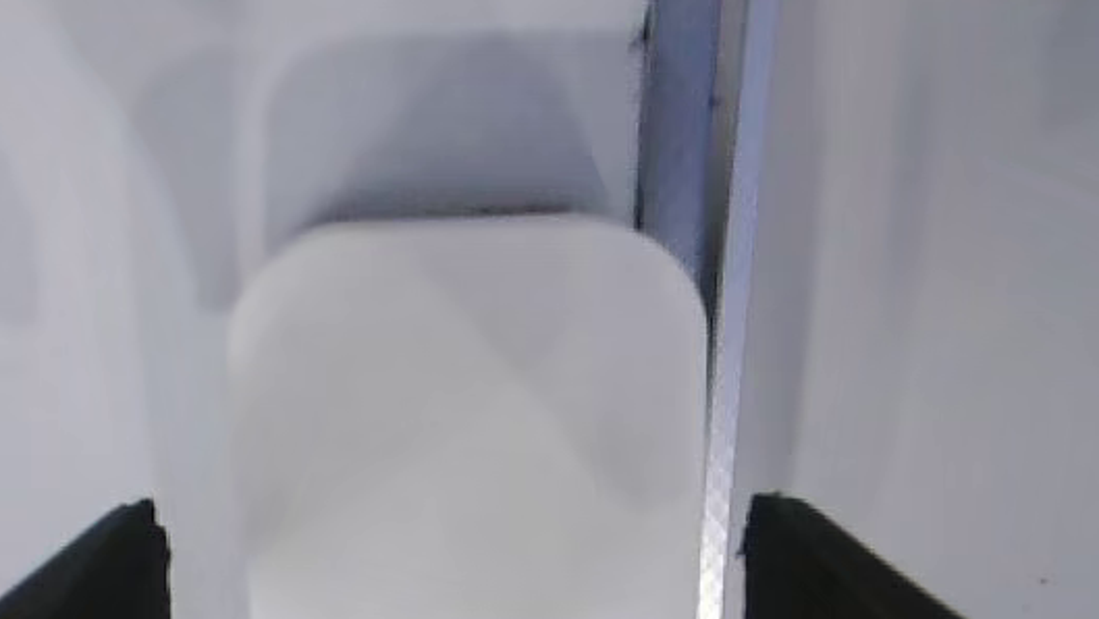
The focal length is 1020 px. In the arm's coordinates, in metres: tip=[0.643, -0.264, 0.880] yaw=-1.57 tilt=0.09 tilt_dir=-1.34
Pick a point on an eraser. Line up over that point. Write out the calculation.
Eraser: at (470, 555)
Where the gripper would land: (444, 509)
Offset right in the picture ≈ 0.004 m
Offset up in the picture ≈ -0.007 m
Picture right, in the arm's axes = (cos(yaw), sin(yaw)) = (cos(-1.57), sin(-1.57)) = (0.001, -1.000)
Picture up, in the arm's axes = (-sin(yaw), cos(yaw)) = (1.000, 0.001)
Move = offset right * picture right + offset up * picture up = 0.004 * (0.001, -1.000) + (-0.007) * (1.000, 0.001) = (-0.007, -0.004) m
Goal = tip + move = (0.643, -0.264) + (-0.007, -0.004) = (0.636, -0.268) m
Length of the move = sqrt((-0.007)^2 + (-0.004)^2) = 0.008 m
Lined up already (within 0.02 m)? 0.008 < 0.02, so yes
